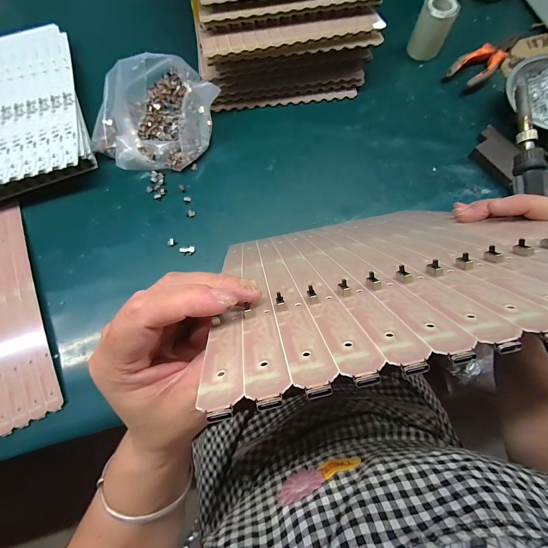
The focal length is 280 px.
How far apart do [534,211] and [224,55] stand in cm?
37.1

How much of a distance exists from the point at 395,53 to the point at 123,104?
42.8 centimetres

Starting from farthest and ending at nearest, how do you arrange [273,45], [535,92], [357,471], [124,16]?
[124,16] → [535,92] → [273,45] → [357,471]

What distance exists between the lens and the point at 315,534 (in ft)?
0.598

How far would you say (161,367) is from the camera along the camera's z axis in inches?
5.96

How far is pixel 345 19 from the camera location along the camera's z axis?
15.00 inches

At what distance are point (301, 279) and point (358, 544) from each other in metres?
0.156

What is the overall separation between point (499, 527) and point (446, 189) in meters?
0.361

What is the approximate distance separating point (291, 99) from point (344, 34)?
4.03 inches

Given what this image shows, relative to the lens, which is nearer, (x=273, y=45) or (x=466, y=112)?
(x=273, y=45)

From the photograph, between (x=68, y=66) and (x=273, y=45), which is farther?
(x=68, y=66)

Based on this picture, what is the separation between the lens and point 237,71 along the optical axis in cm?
39.1

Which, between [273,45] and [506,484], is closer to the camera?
[506,484]

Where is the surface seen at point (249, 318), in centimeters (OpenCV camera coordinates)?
(-1.3, 2.3, 14.8)

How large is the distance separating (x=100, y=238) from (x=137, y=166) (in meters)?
0.111

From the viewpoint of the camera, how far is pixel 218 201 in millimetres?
386

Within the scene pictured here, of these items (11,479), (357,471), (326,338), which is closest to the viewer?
(326,338)

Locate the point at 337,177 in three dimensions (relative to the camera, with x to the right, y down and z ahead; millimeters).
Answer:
(87, -133, 391)

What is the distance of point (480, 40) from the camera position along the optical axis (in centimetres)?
45.1

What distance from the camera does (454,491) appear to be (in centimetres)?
18.4

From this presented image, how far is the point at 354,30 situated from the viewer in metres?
0.367

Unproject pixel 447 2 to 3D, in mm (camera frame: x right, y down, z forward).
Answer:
(244, -383, 400)

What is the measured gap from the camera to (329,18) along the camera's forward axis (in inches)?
15.09
